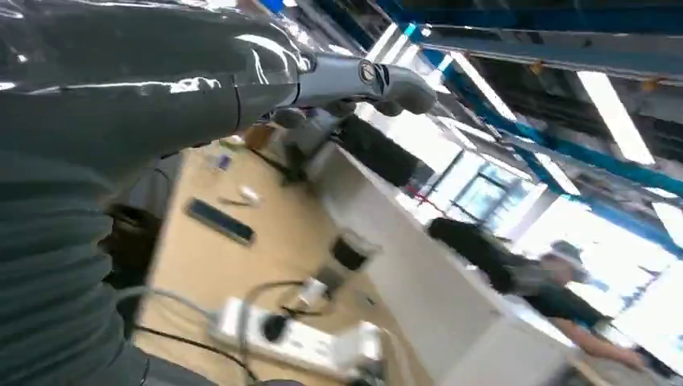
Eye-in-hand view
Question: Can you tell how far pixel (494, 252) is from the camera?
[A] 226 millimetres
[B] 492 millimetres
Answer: B

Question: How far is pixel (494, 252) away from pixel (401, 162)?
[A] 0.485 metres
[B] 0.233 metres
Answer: A

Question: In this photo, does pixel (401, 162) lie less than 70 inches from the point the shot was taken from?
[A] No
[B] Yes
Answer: B

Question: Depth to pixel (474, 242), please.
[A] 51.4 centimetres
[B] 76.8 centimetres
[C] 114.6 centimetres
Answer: A

